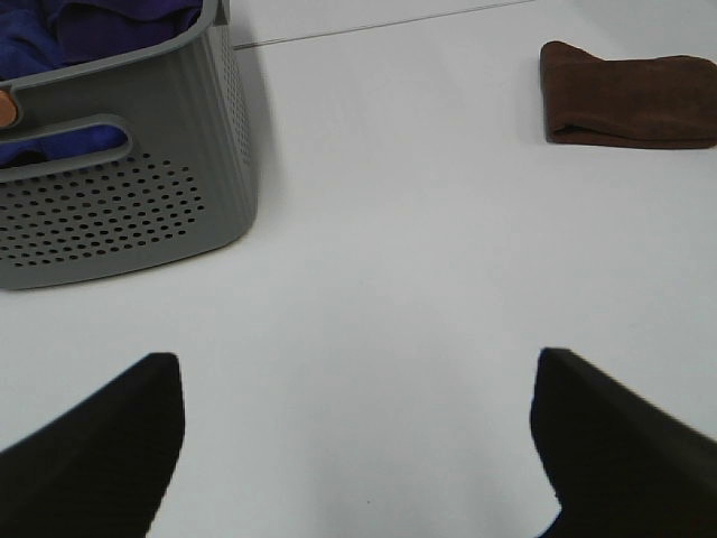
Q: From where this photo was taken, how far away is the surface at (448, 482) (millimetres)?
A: 347 mm
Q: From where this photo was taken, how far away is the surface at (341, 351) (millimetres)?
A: 409 mm
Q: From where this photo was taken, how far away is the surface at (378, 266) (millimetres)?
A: 459 mm
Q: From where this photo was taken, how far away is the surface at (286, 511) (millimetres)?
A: 340 mm
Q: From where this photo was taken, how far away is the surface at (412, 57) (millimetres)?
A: 656 mm
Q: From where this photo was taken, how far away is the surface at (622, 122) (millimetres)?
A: 538 mm
